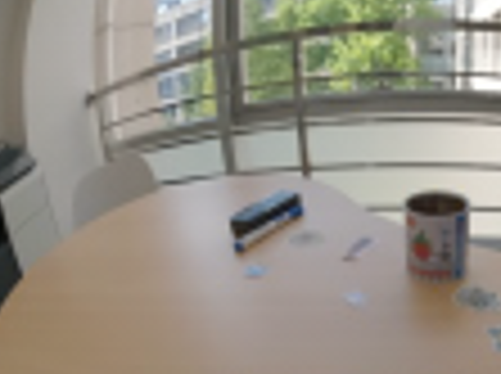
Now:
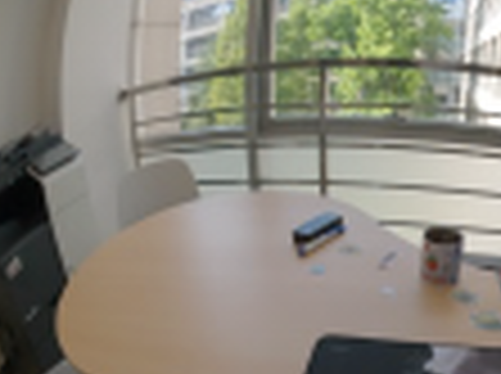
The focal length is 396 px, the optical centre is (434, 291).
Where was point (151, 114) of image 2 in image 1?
[118, 115]
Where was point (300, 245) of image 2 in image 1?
[238, 238]
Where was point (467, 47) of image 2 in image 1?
[457, 4]
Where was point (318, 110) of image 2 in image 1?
[294, 88]
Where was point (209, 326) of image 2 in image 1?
[103, 368]
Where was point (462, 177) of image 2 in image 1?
[463, 151]
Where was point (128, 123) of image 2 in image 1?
[97, 128]
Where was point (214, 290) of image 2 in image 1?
[122, 312]
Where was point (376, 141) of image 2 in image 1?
[362, 117]
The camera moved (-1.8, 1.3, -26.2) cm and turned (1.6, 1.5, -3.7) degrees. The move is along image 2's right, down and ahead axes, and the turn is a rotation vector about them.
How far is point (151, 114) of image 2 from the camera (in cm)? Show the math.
In image 1: (118, 115)
Lens distortion: too large to triangulate
Estimated depth ≈ 173.9 cm
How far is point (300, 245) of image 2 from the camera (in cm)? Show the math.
In image 1: (238, 238)
Lens distortion: too large to triangulate
Estimated depth ≈ 78.4 cm
